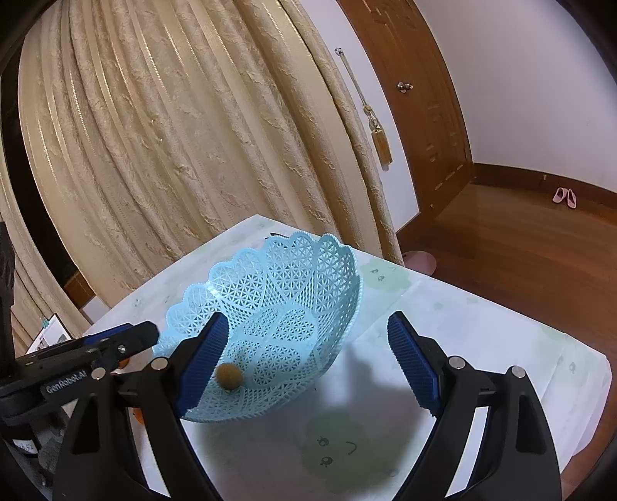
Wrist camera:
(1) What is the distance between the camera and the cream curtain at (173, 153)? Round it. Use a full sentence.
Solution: The cream curtain at (173, 153) sits 58 cm from the camera.
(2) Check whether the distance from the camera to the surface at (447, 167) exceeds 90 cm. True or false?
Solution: true
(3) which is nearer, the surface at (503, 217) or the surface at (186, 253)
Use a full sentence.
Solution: Comparing the surface at (503, 217) and the surface at (186, 253), the smaller distance from the camera belongs to the surface at (186, 253).
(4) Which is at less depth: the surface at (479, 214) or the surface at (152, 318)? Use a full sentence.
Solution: Out of the surface at (479, 214) and the surface at (152, 318), closest to the camera is the surface at (152, 318).
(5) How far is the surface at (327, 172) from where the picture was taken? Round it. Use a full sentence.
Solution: In camera coordinates, the surface at (327, 172) has a depth of 87 cm.
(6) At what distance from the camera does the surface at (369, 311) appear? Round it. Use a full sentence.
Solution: The depth at the surface at (369, 311) is 20 cm.
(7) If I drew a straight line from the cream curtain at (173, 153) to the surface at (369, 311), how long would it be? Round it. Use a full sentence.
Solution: distance from the cream curtain at (173, 153) to the surface at (369, 311) is roughly 68 cm
